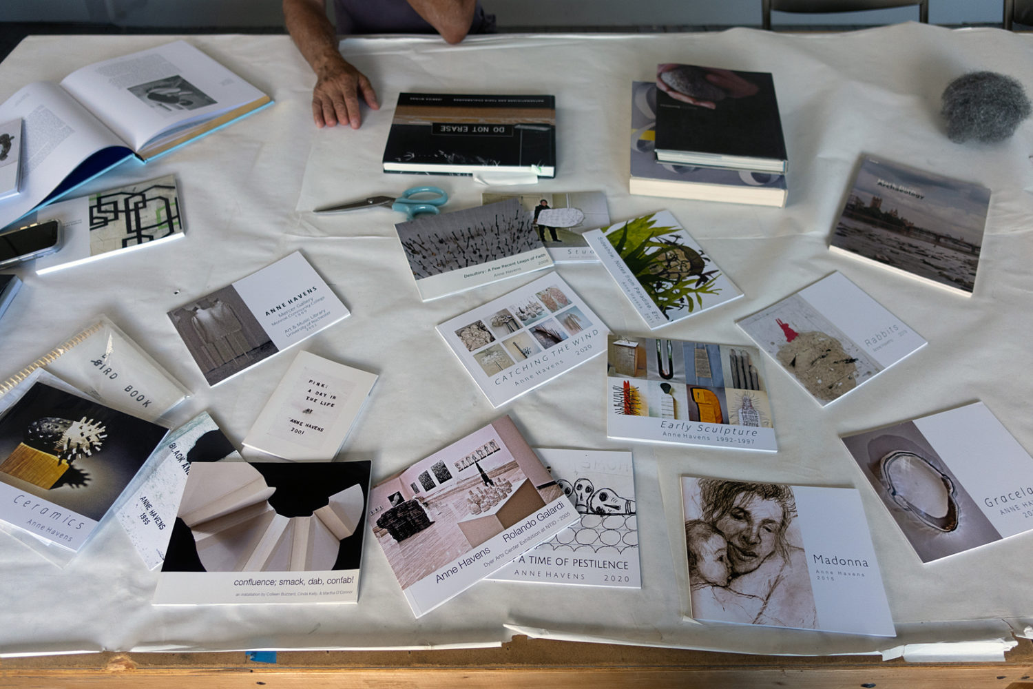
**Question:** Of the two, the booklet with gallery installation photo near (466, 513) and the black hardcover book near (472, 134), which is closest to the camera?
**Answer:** That's the booklet with gallery installation photo.

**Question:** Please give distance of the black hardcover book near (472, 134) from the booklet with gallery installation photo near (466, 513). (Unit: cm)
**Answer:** Best guess: 64.9 cm.

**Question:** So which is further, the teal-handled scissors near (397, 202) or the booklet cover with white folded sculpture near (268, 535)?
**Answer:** I think the teal-handled scissors.

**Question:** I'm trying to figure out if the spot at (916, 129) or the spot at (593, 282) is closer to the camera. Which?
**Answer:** The spot at (593, 282), by the look of it.

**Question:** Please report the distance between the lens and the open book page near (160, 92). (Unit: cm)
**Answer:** Around 133.2 cm.

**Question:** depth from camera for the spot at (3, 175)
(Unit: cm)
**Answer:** About 119.4 cm from the camera.

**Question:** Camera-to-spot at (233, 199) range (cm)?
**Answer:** It's roughly 122.0 cm from the lens.

